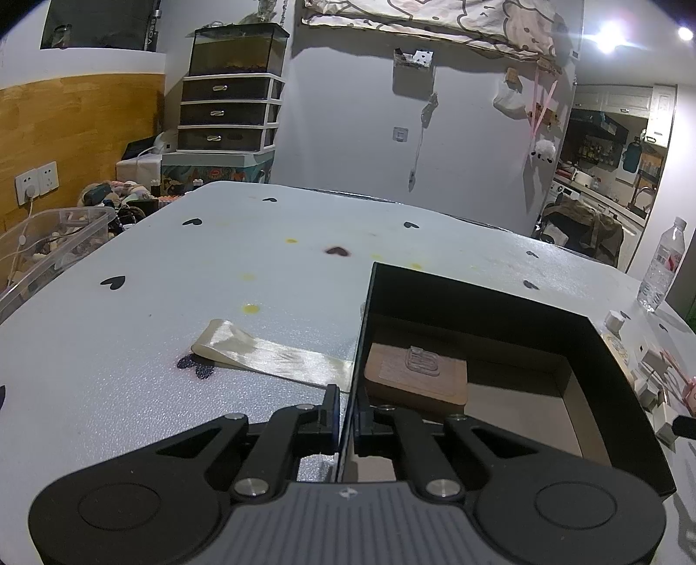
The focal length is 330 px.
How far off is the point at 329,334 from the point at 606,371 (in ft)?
0.737

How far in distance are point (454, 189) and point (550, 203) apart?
43.6 cm

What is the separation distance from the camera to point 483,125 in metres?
0.991

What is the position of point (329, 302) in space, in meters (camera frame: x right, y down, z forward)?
(-0.017, -0.013, 0.300)

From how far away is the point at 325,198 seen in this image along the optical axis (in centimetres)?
57.9

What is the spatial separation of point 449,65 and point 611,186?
8.104ft

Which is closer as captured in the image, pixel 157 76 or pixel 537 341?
pixel 537 341

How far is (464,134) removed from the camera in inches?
40.41

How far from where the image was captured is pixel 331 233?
0.441 meters

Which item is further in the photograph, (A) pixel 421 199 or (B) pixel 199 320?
(A) pixel 421 199

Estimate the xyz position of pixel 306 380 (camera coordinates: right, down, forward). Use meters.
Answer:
(-0.028, 0.043, 0.215)

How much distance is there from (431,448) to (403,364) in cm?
14.7

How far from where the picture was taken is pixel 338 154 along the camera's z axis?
3.698 feet

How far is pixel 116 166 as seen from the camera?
85.0 cm

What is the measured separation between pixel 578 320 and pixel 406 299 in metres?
0.153

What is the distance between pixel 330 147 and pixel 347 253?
915mm

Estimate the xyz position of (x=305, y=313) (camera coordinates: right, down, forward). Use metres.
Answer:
(-0.036, -0.003, 0.280)

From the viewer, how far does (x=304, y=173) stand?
117.3 cm

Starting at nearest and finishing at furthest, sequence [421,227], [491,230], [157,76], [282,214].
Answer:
[282,214], [421,227], [491,230], [157,76]

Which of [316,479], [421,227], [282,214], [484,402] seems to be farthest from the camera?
[421,227]

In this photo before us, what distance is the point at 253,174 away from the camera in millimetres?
972

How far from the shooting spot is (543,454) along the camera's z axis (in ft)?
0.209

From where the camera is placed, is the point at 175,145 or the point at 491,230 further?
the point at 175,145
